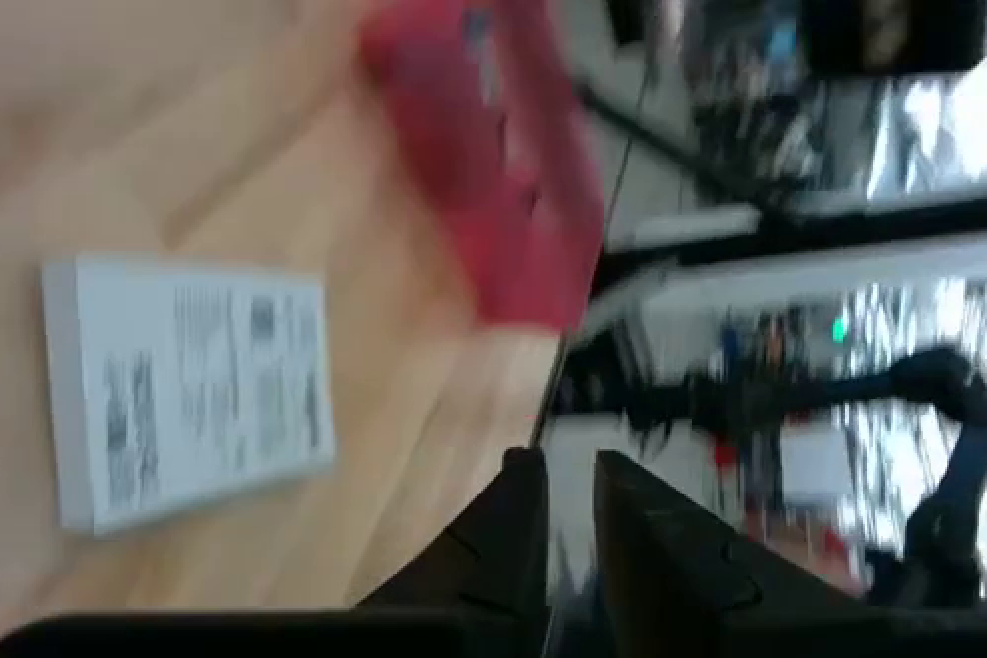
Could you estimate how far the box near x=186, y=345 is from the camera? Approx. 23.2 centimeters.
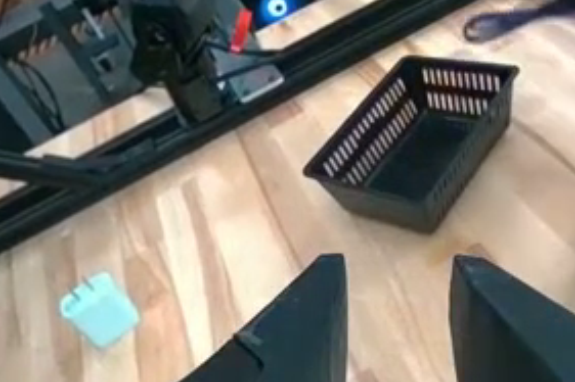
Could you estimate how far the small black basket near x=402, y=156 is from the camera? Approx. 56.5 centimeters.
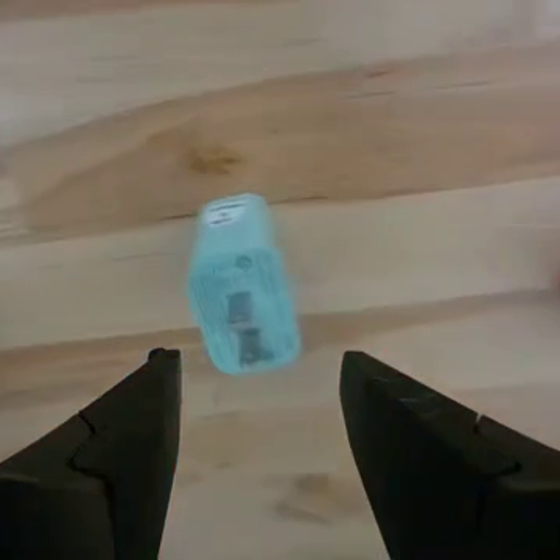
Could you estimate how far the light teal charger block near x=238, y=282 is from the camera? Approx. 14.7 centimeters.
